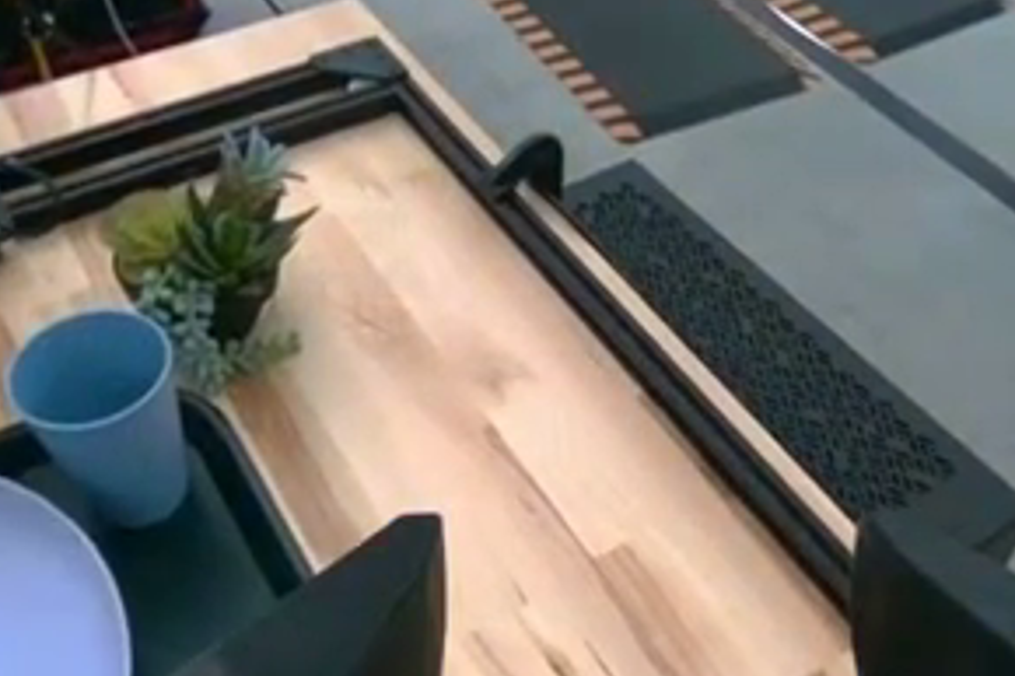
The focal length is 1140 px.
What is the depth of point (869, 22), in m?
2.641
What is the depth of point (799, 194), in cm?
219.8
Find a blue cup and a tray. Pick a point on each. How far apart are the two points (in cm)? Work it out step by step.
Blue cup: pixel (89, 369), depth ≈ 62.0 cm
Tray: pixel (229, 555), depth ≈ 62.9 cm
Offset in the image plane ≈ 12.7 cm
Depth offset = 62.9 - 62.0 = 0.9 cm
Total distance = √(offset in the image plane² + depth offset²) = √(12.7² + 0.9²) = 12.7 cm
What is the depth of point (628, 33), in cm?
259.9
